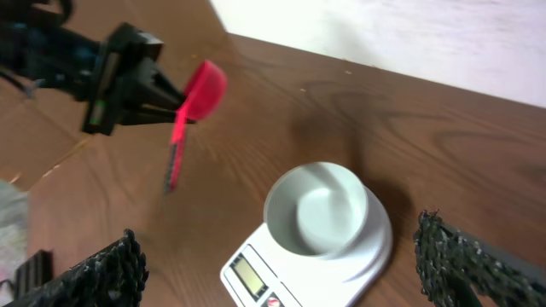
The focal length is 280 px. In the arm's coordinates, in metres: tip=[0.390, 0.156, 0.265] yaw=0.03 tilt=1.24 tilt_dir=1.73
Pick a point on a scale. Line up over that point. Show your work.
Scale: at (271, 277)
Spot straight below the gripper: below the image
Gap right in the image ≈ -0.093 m
Gap up in the image ≈ 0.092 m
Image right, in the arm's axes = (cos(yaw), sin(yaw)) = (cos(0.03), sin(0.03)) = (1.000, 0.030)
Image up, in the arm's axes = (-sin(yaw), cos(yaw)) = (-0.030, 1.000)
Move = gap right * image right + gap up * image up = -0.093 * (1.000, 0.030) + 0.092 * (-0.030, 1.000) = (-0.096, 0.089) m
New position = tip + move = (0.390, 0.156) + (-0.096, 0.089) = (0.294, 0.245) m
Length of the move = sqrt((-0.096)^2 + 0.089^2) = 0.131 m
Lined up before moving (within 0.02 m)? 0.131 >= 0.02, so no
